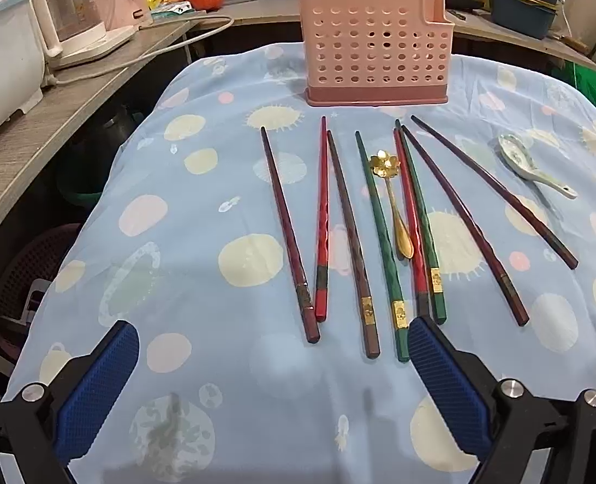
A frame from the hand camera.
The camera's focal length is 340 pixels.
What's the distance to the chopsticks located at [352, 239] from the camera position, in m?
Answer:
Roughly 0.244 meters
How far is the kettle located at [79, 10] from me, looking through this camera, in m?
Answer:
Roughly 0.402 meters
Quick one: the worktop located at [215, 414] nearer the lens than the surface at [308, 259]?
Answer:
Yes
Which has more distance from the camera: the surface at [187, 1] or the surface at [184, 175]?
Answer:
The surface at [187, 1]
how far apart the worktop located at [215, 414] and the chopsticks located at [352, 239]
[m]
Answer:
Roughly 0.151 meters
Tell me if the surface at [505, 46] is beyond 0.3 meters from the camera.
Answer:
Yes
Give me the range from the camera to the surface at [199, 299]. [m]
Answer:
Roughly 0.219 meters
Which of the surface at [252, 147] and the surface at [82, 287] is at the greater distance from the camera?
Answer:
The surface at [252, 147]
